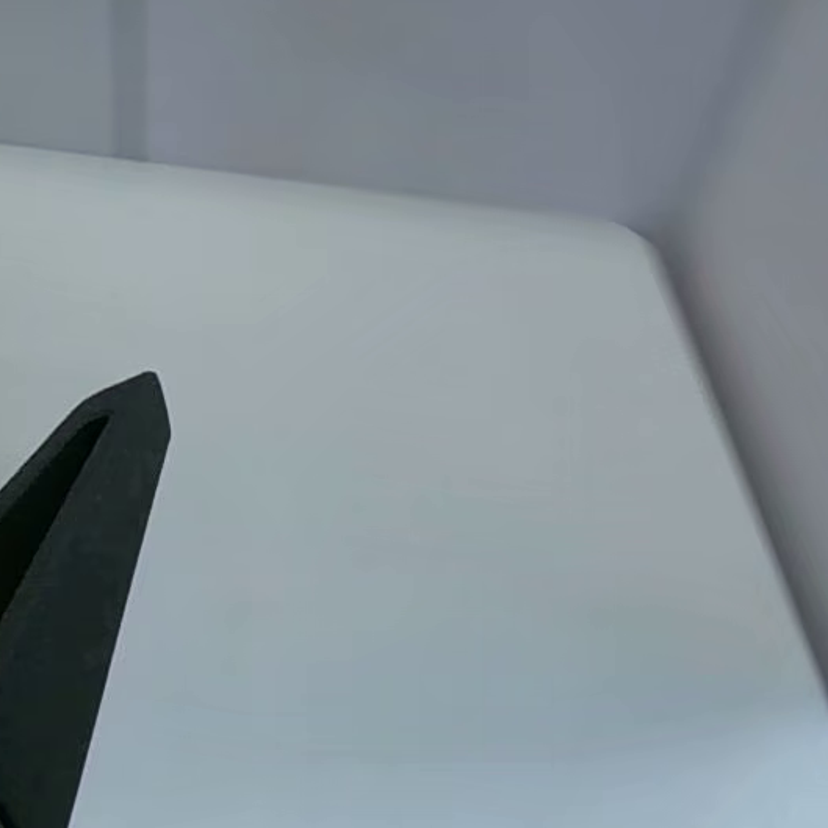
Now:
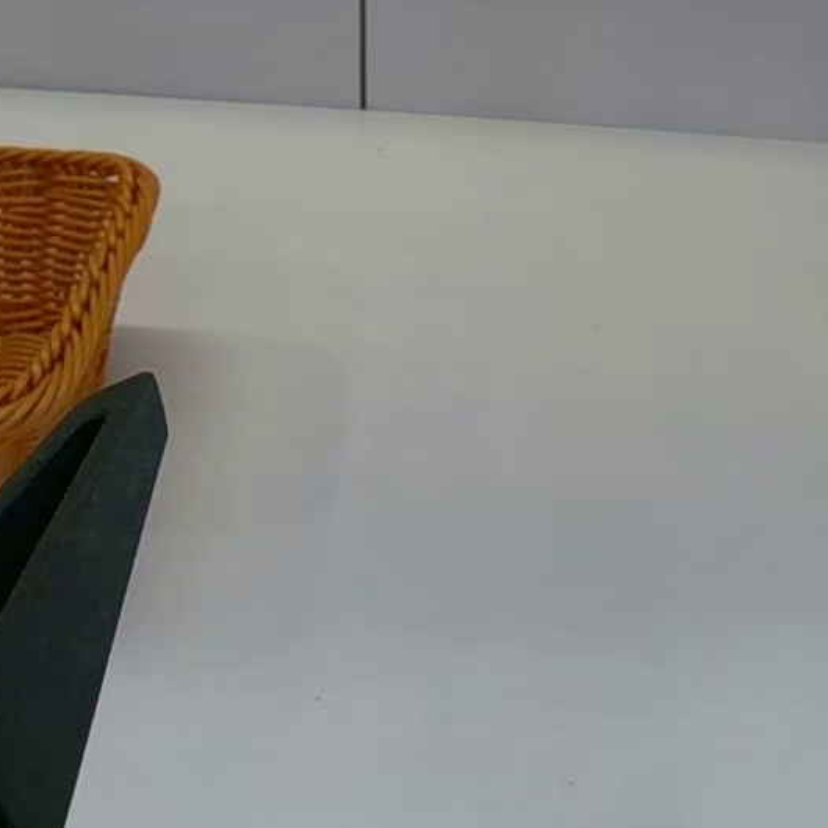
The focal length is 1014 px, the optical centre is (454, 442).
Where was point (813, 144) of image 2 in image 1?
[572, 217]
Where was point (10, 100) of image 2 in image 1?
out of view
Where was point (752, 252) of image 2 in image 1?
[507, 350]
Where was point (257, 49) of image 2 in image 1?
[14, 88]
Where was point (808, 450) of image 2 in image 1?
[541, 582]
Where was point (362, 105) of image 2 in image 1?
[129, 150]
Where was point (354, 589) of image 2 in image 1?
[115, 763]
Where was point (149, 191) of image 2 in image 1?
out of view
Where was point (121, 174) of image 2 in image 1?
out of view
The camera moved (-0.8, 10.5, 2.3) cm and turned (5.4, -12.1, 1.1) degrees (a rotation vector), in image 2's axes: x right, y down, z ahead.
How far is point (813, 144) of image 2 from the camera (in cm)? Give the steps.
In image 1: (572, 217)
Lens distortion: small
Corrected for the turn = (572, 217) rotated by (-5.4, 12.1, -1.1) degrees = (790, 303)
Shift in y = 303 − 144 = 159 px
Pixels from centre = 303 − 442 = -139 px
Depth = (focal length × move down − pixels from centre × move ahead) ÷ shift = (1014 × 10.5 − (-139) × 2.3) ÷ 159 = (10647 − (-319.7)) ÷ 159 = 10966.7 ÷ 159 = 69.0 cm
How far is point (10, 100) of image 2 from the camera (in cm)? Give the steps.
In image 1: out of view, so can't triangulate
Depth by eye ≈ 68.9 cm
